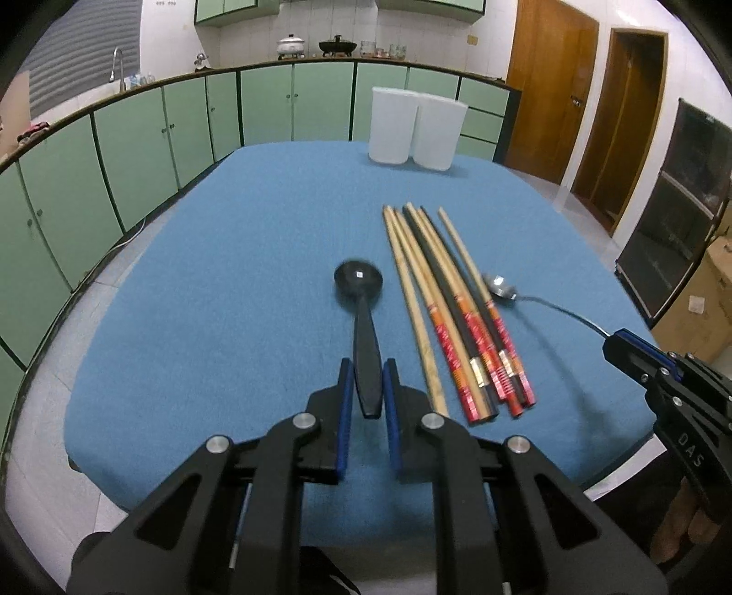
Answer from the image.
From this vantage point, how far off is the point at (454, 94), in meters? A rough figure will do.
around 1.53 m

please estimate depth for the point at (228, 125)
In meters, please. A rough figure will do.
around 1.67 m

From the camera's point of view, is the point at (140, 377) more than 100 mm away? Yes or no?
yes

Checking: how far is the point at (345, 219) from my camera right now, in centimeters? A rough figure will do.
around 28 cm

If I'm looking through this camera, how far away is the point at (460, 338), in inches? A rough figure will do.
around 7 in

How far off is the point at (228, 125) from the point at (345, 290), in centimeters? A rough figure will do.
around 227 cm

